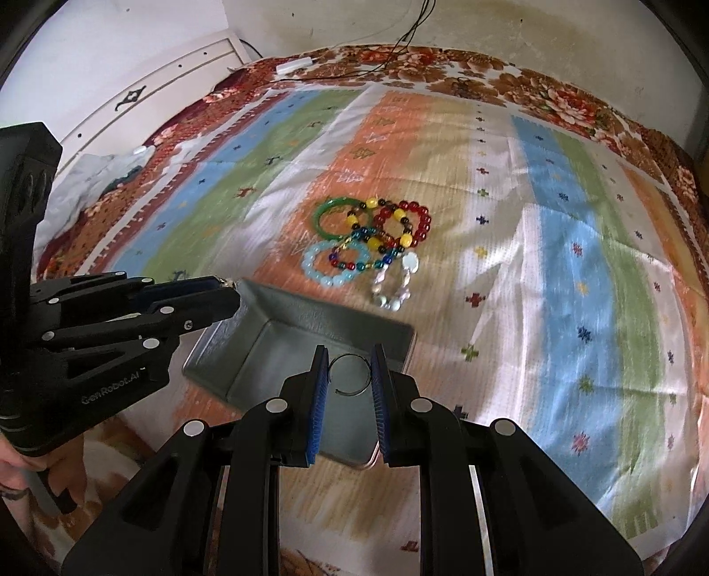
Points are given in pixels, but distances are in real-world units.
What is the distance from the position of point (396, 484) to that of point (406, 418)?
132 mm

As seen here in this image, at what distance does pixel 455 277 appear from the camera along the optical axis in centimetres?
26.2

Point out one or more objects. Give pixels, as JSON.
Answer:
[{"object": "thin wire hoop earring", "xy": [351, 375]}]

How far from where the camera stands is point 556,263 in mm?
257

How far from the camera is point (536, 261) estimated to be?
26.1 cm

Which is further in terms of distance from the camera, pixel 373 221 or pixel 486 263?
pixel 373 221

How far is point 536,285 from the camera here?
0.810 ft

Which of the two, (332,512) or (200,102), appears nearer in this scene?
(332,512)

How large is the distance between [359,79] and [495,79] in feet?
1.421

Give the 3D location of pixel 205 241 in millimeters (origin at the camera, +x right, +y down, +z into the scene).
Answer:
(-197, -65, 321)

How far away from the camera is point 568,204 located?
30.6 centimetres

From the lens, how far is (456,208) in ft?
1.027

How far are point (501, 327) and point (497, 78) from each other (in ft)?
2.769

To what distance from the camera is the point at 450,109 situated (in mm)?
488

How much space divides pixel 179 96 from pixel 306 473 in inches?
47.24

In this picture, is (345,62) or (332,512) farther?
(345,62)

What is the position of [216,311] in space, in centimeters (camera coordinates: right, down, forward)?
(-7.1, 1.1, 12.8)

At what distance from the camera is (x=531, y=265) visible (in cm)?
26.0
